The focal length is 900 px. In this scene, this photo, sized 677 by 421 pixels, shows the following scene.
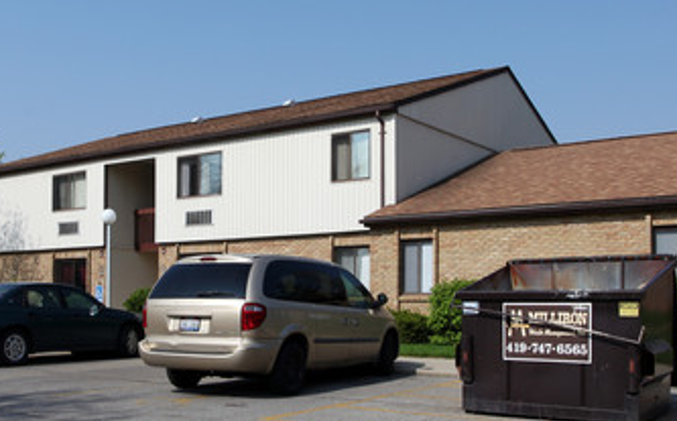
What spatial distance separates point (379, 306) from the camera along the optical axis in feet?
46.6

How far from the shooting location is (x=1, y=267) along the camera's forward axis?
3551cm

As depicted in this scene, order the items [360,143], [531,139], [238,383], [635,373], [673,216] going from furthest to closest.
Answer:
[531,139]
[360,143]
[673,216]
[238,383]
[635,373]

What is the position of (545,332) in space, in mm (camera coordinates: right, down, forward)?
(2168, 1278, 9544)

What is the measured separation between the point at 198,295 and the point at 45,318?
629 centimetres

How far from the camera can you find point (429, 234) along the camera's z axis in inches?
901

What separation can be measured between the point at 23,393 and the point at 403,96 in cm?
1631

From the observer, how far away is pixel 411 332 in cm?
2099

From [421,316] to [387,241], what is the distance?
298 centimetres

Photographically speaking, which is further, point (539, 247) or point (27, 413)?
point (539, 247)

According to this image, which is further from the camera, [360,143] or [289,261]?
[360,143]

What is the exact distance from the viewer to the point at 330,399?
11523mm

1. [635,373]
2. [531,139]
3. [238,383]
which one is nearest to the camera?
[635,373]

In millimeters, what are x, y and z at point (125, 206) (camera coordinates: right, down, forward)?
(-7676, -145, 32266)

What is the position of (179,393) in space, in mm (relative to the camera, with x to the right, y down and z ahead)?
(-2142, 2470, 12137)

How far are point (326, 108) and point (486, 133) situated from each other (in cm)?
523

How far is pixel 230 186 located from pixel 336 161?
404 cm

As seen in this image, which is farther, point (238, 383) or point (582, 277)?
point (238, 383)

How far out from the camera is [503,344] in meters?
9.84

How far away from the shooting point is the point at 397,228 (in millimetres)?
23359

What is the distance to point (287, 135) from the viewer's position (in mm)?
26281

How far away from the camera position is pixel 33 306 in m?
16.7

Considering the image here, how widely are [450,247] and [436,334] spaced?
2.56m
